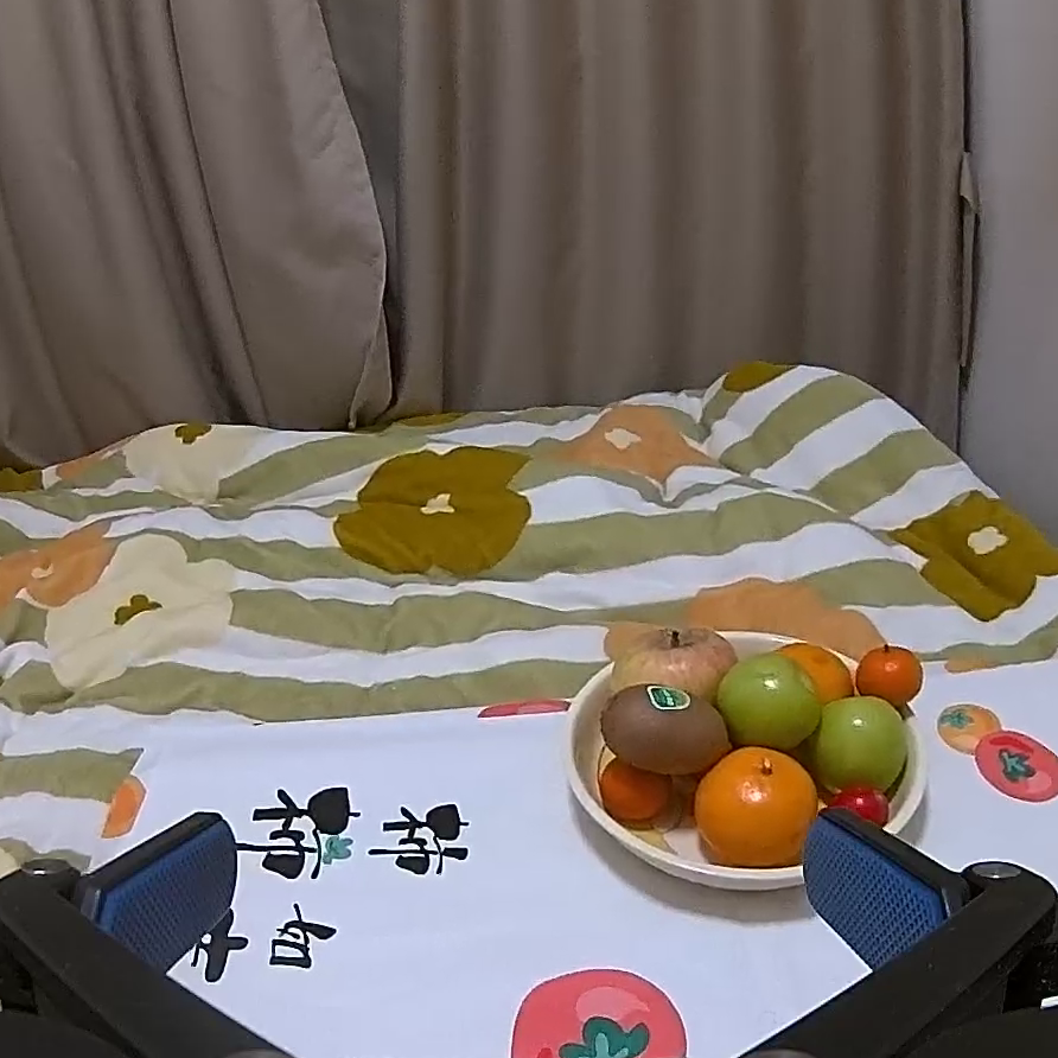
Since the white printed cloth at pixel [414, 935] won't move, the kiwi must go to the left in the image to meet it.
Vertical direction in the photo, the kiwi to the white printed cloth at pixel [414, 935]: down.
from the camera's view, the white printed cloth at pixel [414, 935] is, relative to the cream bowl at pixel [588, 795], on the left.
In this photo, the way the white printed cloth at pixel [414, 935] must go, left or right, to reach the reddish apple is right.
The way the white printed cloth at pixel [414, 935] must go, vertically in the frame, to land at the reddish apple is up.
